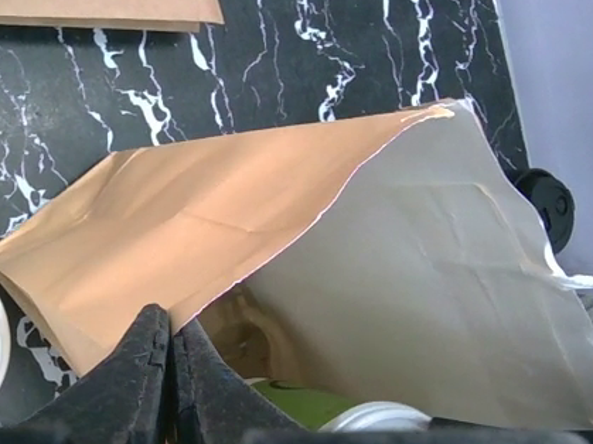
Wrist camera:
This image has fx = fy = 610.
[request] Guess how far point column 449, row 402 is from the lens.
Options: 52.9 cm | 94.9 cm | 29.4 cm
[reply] 29.4 cm
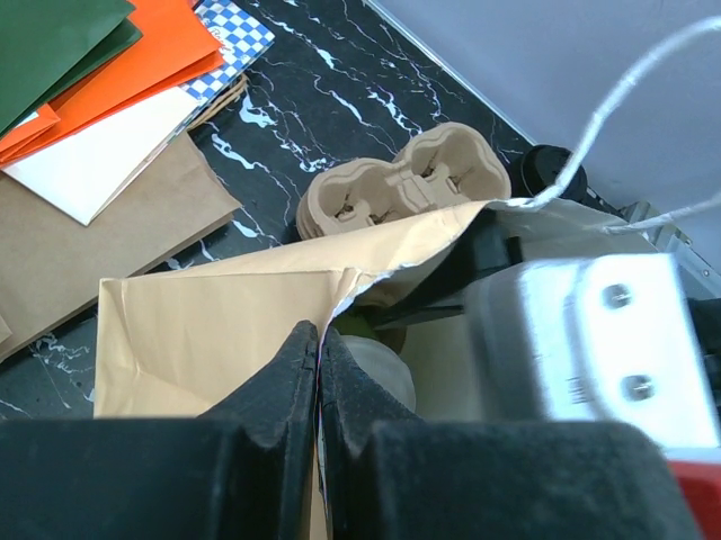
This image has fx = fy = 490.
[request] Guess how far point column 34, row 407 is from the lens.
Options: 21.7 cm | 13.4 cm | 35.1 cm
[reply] 35.1 cm
